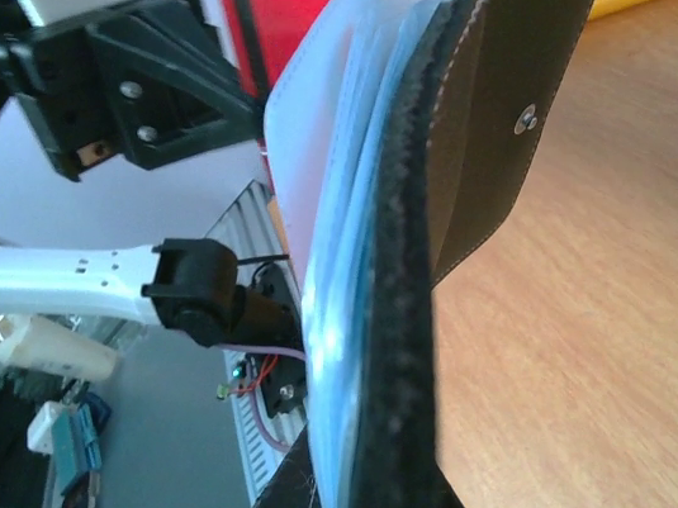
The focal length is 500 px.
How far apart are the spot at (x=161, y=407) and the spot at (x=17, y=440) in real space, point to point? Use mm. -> 4067
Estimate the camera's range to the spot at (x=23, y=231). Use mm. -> 713
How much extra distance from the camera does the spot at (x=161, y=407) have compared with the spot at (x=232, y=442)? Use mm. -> 139
